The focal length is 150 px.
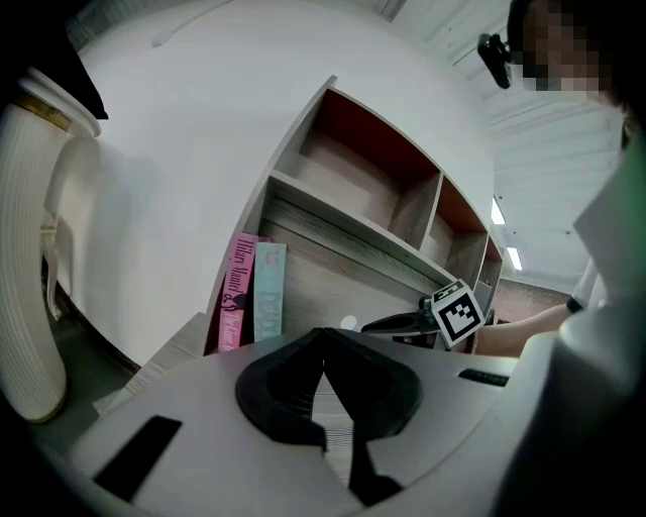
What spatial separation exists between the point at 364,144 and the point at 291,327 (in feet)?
1.605

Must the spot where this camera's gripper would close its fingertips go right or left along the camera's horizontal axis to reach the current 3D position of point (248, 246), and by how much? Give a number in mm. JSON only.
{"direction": "left", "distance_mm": 96}

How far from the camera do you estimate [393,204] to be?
0.396m

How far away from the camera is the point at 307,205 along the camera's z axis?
10.98 inches

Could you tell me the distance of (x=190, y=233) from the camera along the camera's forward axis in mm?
285

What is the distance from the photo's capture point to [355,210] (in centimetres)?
37.0

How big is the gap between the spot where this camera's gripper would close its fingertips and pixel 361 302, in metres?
0.318

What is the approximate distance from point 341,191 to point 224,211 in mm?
278

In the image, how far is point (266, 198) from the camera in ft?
0.831

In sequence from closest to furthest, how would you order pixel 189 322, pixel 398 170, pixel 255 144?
pixel 189 322 < pixel 255 144 < pixel 398 170

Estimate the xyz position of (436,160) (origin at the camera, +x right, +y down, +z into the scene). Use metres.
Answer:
(0.411, -0.343, 0.413)

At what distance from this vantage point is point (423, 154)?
0.835ft

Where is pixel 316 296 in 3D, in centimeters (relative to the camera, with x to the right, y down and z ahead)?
(-1.2, 10.0, 37.0)

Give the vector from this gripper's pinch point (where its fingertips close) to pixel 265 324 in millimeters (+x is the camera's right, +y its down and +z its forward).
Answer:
(-79, 35, 70)

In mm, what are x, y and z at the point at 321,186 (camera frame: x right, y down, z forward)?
(0, -166, 344)

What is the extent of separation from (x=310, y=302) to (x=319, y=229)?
0.587ft

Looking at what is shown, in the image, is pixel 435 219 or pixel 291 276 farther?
pixel 435 219

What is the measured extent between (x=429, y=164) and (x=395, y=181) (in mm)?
126

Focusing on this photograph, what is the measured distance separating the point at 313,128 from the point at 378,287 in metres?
0.453

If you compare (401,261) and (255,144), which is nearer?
(255,144)

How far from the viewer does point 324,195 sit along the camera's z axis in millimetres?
217

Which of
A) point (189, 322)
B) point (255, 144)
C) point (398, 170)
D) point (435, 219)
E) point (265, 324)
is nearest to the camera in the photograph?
point (265, 324)

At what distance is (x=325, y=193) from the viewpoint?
1.140 feet

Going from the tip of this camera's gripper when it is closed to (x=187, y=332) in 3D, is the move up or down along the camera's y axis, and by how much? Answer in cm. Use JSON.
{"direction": "down", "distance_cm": 9.8}

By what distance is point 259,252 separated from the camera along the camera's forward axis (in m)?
0.171

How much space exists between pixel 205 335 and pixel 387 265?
427mm
